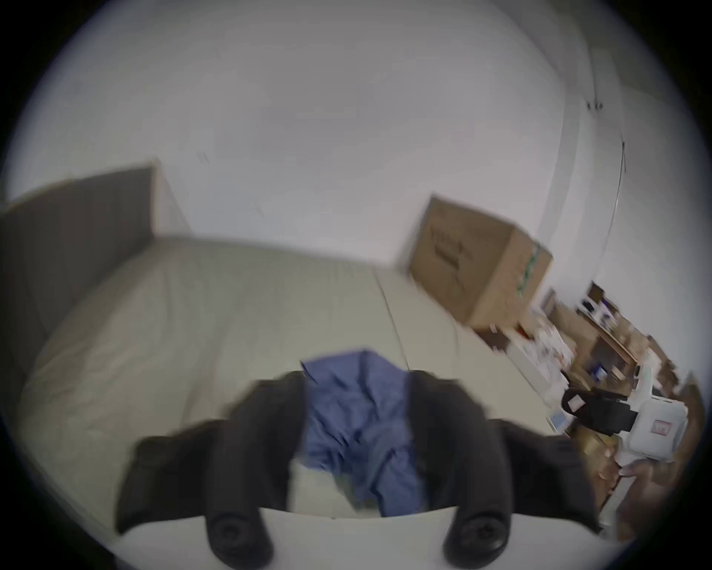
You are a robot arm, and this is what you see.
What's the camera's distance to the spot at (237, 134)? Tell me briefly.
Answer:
Close to 70.3 cm.
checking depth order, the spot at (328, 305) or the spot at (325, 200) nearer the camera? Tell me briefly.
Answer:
Should be the spot at (328, 305).
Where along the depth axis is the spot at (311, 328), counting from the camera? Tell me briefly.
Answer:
Roughly 58.3 cm.
